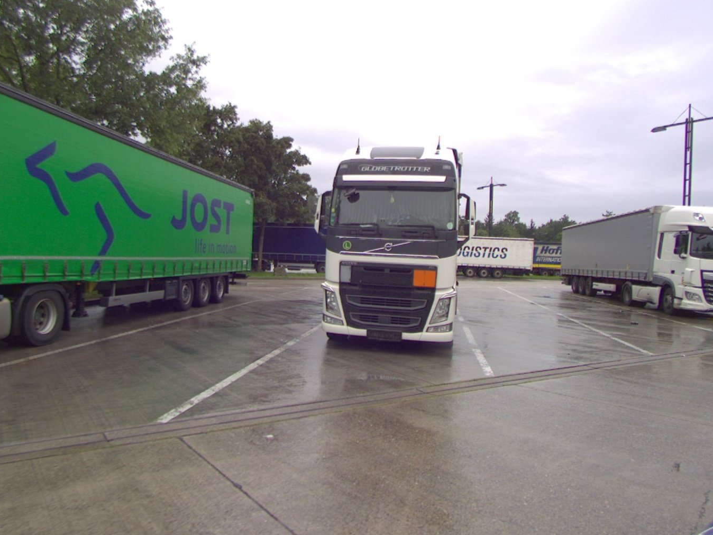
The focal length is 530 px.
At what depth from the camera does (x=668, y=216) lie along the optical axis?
21.6 metres

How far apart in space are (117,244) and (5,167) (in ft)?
10.7

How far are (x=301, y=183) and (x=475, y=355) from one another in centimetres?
2899

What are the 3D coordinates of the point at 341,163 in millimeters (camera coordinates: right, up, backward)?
(-314, 1888, -9997)

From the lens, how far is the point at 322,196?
1008 centimetres

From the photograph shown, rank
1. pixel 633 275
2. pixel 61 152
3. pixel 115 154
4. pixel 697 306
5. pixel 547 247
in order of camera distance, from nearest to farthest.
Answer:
pixel 61 152 → pixel 115 154 → pixel 697 306 → pixel 633 275 → pixel 547 247

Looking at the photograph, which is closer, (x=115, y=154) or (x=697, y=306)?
(x=115, y=154)

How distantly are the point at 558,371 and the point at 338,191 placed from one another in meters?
4.71

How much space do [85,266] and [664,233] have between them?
68.6 ft

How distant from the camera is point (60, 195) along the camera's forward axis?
8.65 m

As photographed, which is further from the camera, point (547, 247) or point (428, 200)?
point (547, 247)

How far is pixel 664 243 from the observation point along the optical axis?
71.6 ft

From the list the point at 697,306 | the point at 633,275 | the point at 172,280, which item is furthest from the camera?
the point at 633,275

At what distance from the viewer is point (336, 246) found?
31.5 ft

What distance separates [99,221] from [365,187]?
17.1 feet

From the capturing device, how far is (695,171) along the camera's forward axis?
31246 millimetres

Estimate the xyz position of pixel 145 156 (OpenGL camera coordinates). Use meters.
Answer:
(-4.81, 2.44, -11.51)

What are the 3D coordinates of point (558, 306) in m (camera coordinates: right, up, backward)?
(7.47, -1.42, -20.74)

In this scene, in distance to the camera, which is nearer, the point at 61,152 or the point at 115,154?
the point at 61,152

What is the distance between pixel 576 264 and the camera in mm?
32942

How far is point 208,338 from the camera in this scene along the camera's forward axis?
991 centimetres

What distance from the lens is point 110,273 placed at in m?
10.3

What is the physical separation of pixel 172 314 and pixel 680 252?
58.9ft
